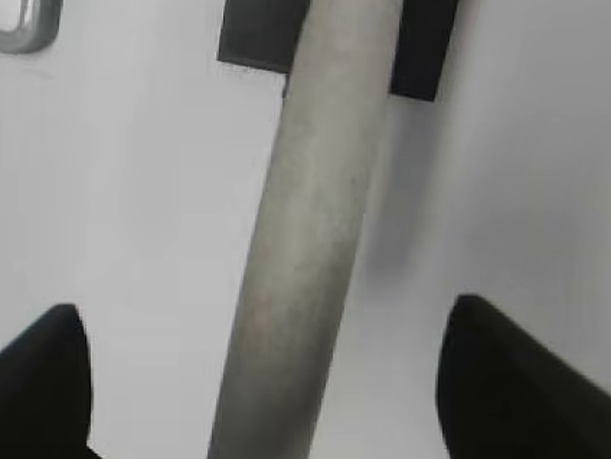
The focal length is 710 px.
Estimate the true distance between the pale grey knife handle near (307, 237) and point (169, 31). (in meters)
0.16 meters.
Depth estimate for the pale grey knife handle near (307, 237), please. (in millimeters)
121 millimeters.
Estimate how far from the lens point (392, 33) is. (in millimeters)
122 millimeters.
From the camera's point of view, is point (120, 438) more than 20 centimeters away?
Yes.
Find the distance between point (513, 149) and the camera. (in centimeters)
26 centimeters.
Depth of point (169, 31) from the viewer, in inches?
10 inches.
